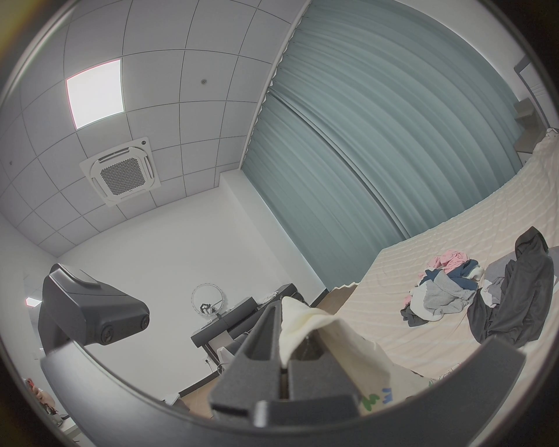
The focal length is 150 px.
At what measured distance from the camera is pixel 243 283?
2.318 metres

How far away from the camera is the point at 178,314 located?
1.732 m

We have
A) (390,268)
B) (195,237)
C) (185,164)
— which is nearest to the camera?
(390,268)

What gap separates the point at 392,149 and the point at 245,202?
2284 mm

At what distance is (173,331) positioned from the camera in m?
1.594

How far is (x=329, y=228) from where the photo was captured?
1968 millimetres

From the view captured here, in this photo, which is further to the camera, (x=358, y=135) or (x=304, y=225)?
(x=304, y=225)

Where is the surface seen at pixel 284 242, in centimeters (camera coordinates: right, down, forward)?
(8.6, 32.9, 256.5)

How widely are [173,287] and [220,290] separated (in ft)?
2.438

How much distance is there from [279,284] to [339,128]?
95.70 inches

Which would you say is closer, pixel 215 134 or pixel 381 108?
pixel 381 108

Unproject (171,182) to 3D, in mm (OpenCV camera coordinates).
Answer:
(-1814, -692, 2140)

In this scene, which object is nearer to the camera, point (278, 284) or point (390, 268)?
point (390, 268)

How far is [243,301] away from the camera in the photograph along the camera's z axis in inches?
80.31

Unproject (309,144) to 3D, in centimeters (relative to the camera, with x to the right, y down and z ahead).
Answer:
(36.6, -95.1, 167.4)

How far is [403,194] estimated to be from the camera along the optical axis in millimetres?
1135

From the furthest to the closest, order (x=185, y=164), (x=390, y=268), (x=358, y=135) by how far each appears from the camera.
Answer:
(x=185, y=164) > (x=358, y=135) > (x=390, y=268)

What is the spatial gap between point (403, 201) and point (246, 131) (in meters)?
2.456

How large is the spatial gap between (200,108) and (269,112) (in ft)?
3.149

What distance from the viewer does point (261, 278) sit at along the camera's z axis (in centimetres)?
245.7

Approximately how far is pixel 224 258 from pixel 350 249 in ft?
6.372

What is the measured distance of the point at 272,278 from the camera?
8.263 ft

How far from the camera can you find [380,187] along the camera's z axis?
1282 mm
